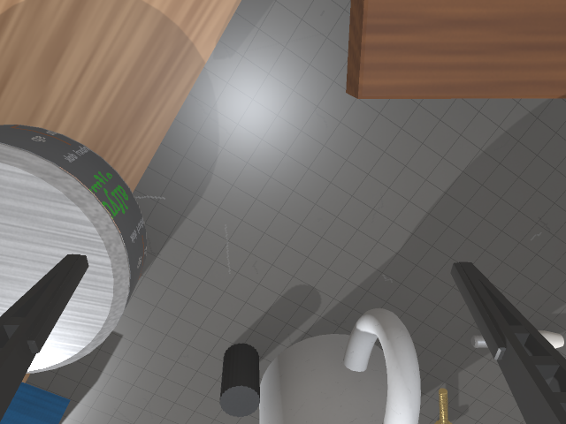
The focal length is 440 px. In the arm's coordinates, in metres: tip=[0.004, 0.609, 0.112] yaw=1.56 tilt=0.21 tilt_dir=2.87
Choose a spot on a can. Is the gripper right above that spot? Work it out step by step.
Can: at (59, 221)
Where the gripper would land: (266, 208)
Error right in the image ≈ -0.064 m
Error up in the image ≈ 0.009 m (measured parallel to the ground, though from here the point appears below the landing spot)
Image right, in the arm's axes = (cos(yaw), sin(yaw)) = (cos(1.56), sin(1.56)) = (0.011, 1.000)
Image up, in the arm's axes = (-sin(yaw), cos(yaw)) = (-1.000, 0.011)
Move = error right × image right + error up × image up = -0.064 × (0.011, 1.000) + 0.009 × (-1.000, 0.011) = (-0.010, -0.064) m
New position = tip + move = (0.004, 0.609) + (-0.010, -0.064) = (-0.006, 0.545) m
Length of the move = √((-0.010)² + (-0.064)²) = 0.065 m
Lined up (within 0.02 m)? 0.065 ≥ 0.02, so no
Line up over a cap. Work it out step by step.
Cap: at (240, 381)
Where the gripper would land: (266, 208)
Error right in the image ≈ -0.009 m
Error up in the image ≈ -0.064 m
Image right, in the arm's axes = (cos(yaw), sin(yaw)) = (cos(1.56), sin(1.56)) = (0.011, 1.000)
Image up, in the arm's axes = (-sin(yaw), cos(yaw)) = (-1.000, 0.011)
Move = error right × image right + error up × image up = -0.009 × (0.011, 1.000) + (-0.064) × (-1.000, 0.011) = (0.064, -0.010) m
New position = tip + move = (0.004, 0.609) + (0.064, -0.010) = (0.068, 0.599) m
Length of the move = √(0.064² + (-0.010)²) = 0.065 m
Lined up before moving (within 0.02 m)? 0.065 ≥ 0.02, so no
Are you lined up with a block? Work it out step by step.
Block: at (456, 49)
Where the gripper would land: (266, 208)
Error right in the image ≈ 0.058 m
Error up in the image ≈ 0.062 m
Image right, in the arm's axes = (cos(yaw), sin(yaw)) = (cos(1.56), sin(1.56)) = (0.011, 1.000)
Image up, in the arm's axes = (-sin(yaw), cos(yaw)) = (-1.000, 0.011)
Move = error right × image right + error up × image up = 0.058 × (0.011, 1.000) + 0.062 × (-1.000, 0.011) = (-0.061, 0.059) m
New position = tip + move = (0.004, 0.609) + (-0.061, 0.059) = (-0.057, 0.668) m
Length of the move = √((-0.061)² + 0.059²) = 0.085 m
Lined up (within 0.02 m)? 0.085 ≥ 0.02, so no
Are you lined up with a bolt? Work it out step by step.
Bolt: at (443, 407)
Where the gripper would land: (266, 208)
Error right in the image ≈ 0.087 m
Error up in the image ≈ -0.099 m
Image right, in the arm's axes = (cos(yaw), sin(yaw)) = (cos(1.56), sin(1.56)) = (0.011, 1.000)
Image up, in the arm's axes = (-sin(yaw), cos(yaw)) = (-1.000, 0.011)
Move = error right × image right + error up × image up = 0.087 × (0.011, 1.000) + (-0.099) × (-1.000, 0.011) = (0.100, 0.086) m
New position = tip + move = (0.004, 0.609) + (0.100, 0.086) = (0.104, 0.695) m
Length of the move = √(0.100² + 0.086²) = 0.132 m
Lined up (within 0.02 m)? 0.132 ≥ 0.02, so no
